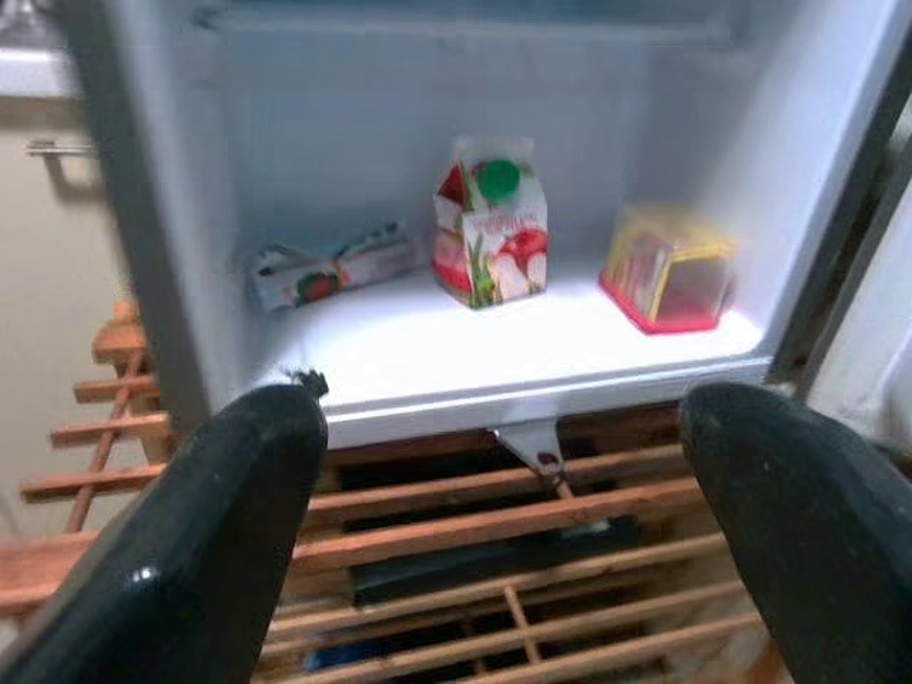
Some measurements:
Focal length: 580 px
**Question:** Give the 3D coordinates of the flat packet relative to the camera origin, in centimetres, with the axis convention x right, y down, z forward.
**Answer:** (-9.5, -5.8, 42.8)

